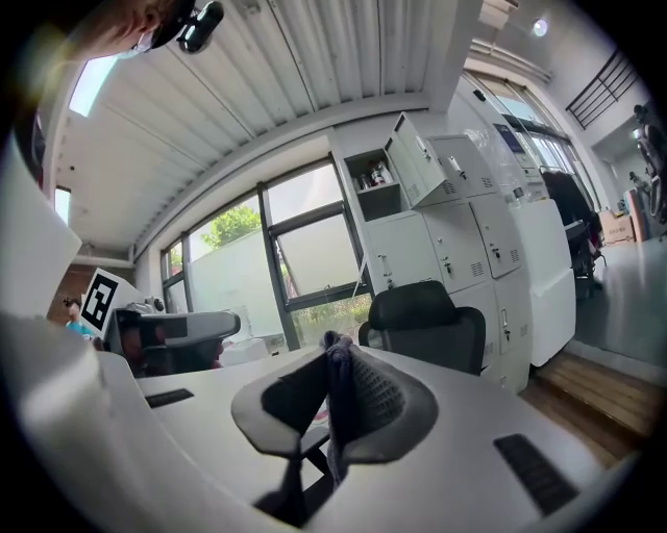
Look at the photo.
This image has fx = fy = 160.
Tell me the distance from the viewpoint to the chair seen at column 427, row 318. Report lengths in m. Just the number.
0.55
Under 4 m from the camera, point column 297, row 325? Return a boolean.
True
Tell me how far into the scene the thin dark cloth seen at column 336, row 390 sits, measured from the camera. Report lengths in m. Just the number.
0.09
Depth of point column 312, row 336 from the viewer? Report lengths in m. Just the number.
1.63
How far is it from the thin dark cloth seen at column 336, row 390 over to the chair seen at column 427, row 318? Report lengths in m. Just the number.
0.59
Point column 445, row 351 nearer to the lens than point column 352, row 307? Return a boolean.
True
